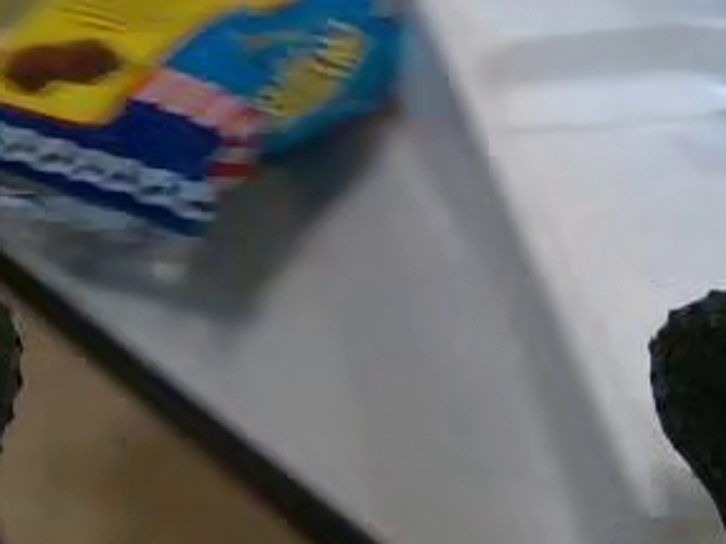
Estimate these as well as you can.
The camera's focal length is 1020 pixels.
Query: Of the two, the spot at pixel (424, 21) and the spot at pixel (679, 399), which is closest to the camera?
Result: It's the spot at pixel (679, 399).
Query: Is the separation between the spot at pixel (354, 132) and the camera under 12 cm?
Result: nope
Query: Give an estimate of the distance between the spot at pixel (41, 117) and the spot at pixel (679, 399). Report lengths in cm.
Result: About 13.3 cm, straight-line.
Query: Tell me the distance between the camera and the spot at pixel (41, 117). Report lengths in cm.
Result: Estimated at 19.0 cm.
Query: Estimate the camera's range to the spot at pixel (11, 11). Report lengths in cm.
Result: Roughly 21.2 cm.
